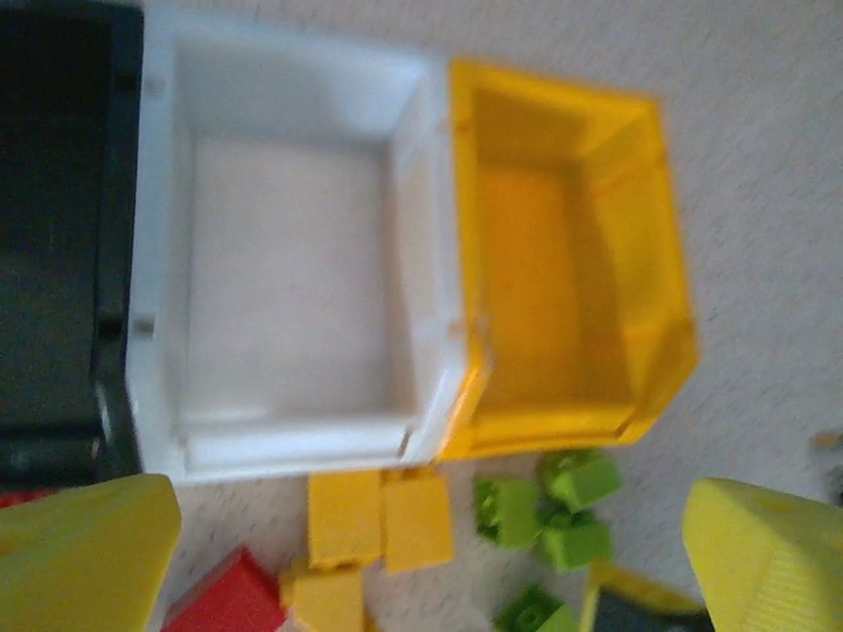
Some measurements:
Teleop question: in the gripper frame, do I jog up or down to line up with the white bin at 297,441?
down

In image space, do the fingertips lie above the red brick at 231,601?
Yes

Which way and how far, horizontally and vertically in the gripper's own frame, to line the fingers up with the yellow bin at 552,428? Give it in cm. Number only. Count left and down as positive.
[-6.2, +9.4]

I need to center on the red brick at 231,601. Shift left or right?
left

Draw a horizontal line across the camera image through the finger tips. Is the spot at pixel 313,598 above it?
No

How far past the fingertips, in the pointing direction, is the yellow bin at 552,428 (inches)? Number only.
5.4

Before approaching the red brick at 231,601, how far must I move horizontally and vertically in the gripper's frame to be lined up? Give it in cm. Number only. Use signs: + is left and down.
[+7.9, +12.3]

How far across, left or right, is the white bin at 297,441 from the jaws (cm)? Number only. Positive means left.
+5.6

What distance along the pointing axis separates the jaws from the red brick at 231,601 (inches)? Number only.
2.4

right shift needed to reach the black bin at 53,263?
No

